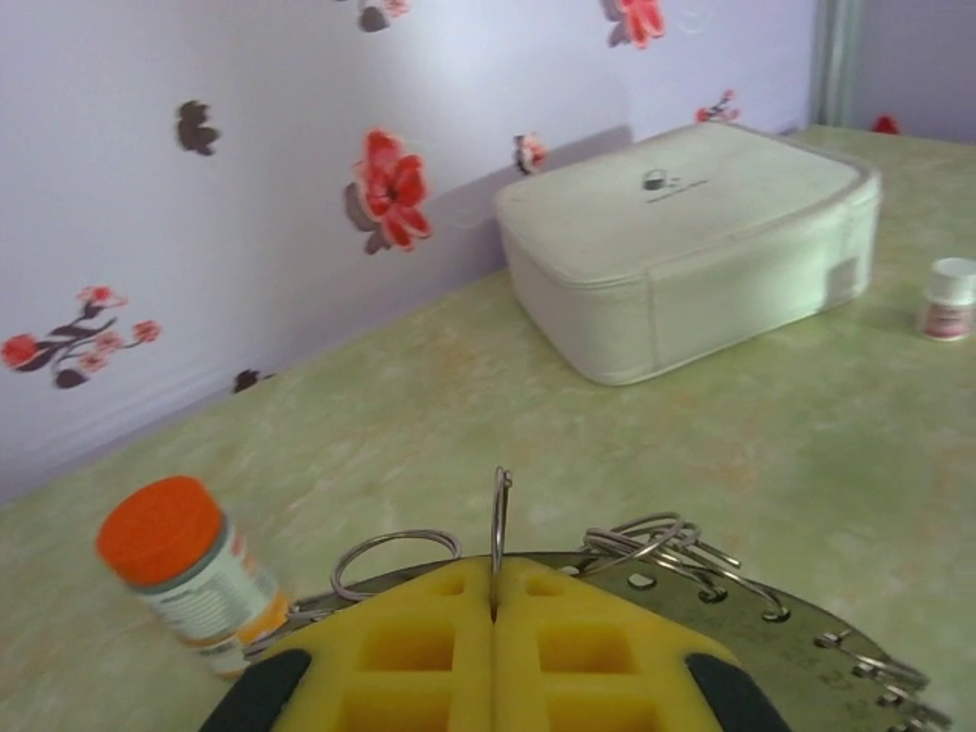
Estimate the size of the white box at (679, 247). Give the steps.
Physical size ≈ 28.2 cm
Opposite edges: (519, 299), (879, 184)
Size in the image = sqrt((879 - 519)^2 + (299 - 184)^2) = 378 px
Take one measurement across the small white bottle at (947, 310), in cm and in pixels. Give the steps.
Physical size ≈ 5.6 cm
Opposite edges: (942, 341), (956, 258)
Size in the image = sqrt((956 - 942)^2 + (341 - 258)^2) = 84 px
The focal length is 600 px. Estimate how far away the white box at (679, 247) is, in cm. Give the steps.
Depth = focal length * physical size / size in the image = 600 * 28.2 / 378 = 44.8 cm
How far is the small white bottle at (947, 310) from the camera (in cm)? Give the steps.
Depth = focal length * physical size / size in the image = 600 * 5.6 / 84 = 40.0 cm
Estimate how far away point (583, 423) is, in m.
0.423
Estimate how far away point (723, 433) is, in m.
0.385
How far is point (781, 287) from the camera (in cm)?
43.1
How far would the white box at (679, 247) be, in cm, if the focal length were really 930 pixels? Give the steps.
Depth = focal length * physical size / size in the image = 930 * 28.2 / 378 = 69.4 cm
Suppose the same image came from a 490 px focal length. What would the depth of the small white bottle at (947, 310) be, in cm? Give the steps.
Depth = focal length * physical size / size in the image = 490 * 5.6 / 84 = 32.7 cm
